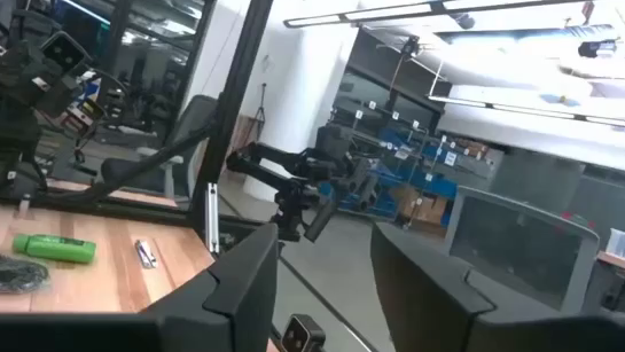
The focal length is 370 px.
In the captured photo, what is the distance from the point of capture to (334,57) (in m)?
4.520

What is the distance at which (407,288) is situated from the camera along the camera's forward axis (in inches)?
3.24

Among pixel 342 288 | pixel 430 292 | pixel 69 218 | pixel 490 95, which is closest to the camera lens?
pixel 430 292

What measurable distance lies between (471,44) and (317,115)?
208.6 centimetres

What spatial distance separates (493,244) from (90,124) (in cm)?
77.6

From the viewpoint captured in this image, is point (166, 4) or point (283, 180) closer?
point (283, 180)

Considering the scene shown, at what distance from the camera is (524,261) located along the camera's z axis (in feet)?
2.390

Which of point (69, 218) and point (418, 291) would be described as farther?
point (69, 218)

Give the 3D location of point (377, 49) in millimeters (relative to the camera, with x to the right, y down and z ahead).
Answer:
(886, -1721, 5085)

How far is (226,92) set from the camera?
2.487 ft

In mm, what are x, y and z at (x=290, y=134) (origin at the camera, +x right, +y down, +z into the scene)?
(-269, -503, 4522)

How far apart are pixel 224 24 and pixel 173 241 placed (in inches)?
167.13

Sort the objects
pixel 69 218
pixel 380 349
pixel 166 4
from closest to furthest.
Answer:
pixel 69 218, pixel 380 349, pixel 166 4

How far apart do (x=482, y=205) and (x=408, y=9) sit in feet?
7.769

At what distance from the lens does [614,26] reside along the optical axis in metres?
3.162

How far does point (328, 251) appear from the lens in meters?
3.741

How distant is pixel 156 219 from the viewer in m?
0.752

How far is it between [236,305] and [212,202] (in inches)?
29.03

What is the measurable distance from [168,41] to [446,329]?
15.766 feet

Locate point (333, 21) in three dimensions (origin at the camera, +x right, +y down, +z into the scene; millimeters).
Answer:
(211, -1604, 3838)

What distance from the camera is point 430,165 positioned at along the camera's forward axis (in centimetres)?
503.1

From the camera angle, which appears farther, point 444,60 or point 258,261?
point 444,60

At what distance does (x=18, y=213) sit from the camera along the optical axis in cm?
58.1
